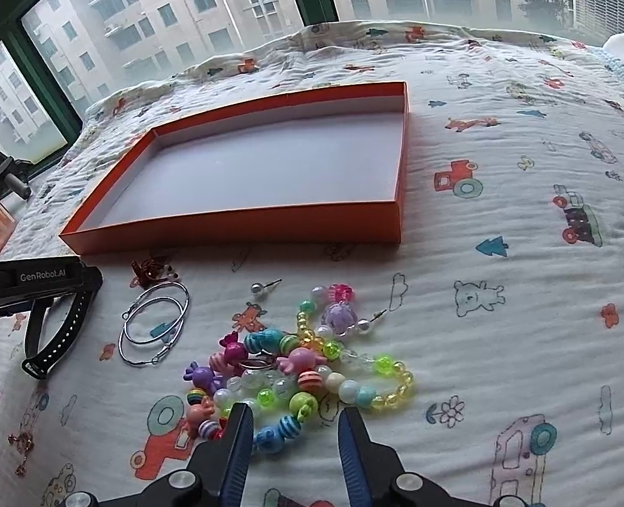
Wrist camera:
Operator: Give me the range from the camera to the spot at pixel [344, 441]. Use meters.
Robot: Somewhere near 0.098m.
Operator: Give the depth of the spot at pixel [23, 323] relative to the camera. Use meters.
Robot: Estimated at 0.248m.
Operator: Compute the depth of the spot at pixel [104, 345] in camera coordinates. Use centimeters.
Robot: Its depth is about 19.6cm.
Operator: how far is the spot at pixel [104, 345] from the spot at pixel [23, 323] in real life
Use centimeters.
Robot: They're about 15.0cm apart.
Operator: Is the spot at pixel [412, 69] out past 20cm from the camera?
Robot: yep
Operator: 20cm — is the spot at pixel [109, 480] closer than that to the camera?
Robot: yep
